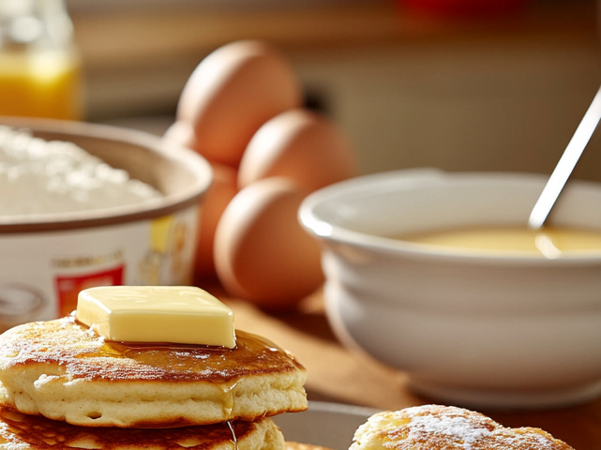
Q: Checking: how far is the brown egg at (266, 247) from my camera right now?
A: I'd say 80.8 centimetres.
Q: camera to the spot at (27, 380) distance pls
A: Depth: 54.1 centimetres.
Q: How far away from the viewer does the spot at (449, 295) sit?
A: It's roughly 69.0 centimetres from the lens.
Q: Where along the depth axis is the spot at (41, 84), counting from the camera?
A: 92.4 centimetres, roughly.
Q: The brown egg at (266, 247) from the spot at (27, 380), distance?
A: Around 28.3 centimetres.
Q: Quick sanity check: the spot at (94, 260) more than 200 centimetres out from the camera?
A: no
